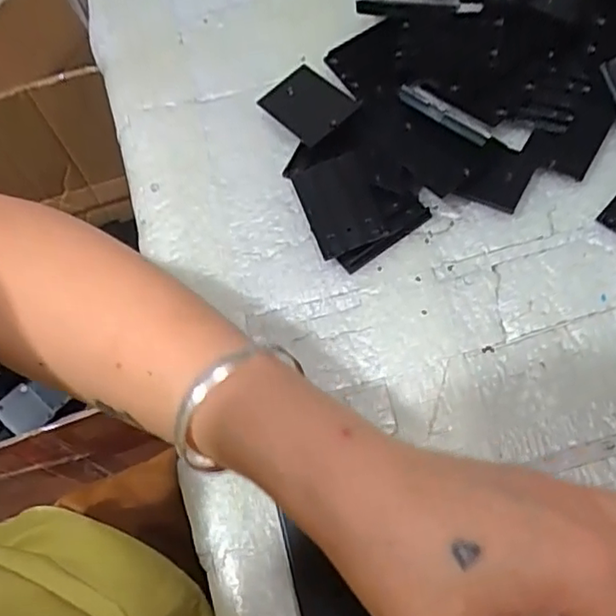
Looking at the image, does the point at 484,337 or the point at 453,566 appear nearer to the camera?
the point at 453,566

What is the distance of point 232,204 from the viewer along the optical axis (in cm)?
35.8

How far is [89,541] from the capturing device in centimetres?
37.3

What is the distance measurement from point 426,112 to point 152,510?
0.34m

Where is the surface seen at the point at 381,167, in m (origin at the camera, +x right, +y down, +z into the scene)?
(0.039, -0.071, 0.343)

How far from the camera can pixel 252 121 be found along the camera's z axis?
0.38 metres

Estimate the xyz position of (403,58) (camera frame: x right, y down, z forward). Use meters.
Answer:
(0.053, -0.130, 0.362)

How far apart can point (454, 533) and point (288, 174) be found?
239 millimetres

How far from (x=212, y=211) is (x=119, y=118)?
89 mm

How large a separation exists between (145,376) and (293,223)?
0.509 feet

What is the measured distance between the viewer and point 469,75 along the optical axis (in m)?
0.35

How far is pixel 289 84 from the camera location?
0.38 meters

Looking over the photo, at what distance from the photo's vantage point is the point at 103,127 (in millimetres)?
957

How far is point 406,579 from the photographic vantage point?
0.17m

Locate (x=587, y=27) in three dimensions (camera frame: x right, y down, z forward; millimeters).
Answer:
(157, -151, 372)

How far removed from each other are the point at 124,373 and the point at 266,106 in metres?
0.21

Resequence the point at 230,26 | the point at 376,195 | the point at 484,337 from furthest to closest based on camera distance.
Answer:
the point at 230,26
the point at 376,195
the point at 484,337

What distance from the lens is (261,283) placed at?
0.33m

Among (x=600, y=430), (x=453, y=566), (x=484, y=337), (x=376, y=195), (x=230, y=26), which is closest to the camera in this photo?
(x=453, y=566)

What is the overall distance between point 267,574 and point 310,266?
0.525ft

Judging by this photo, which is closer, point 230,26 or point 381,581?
point 381,581

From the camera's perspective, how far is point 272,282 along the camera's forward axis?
33.1 centimetres

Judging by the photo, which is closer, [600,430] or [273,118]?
[600,430]
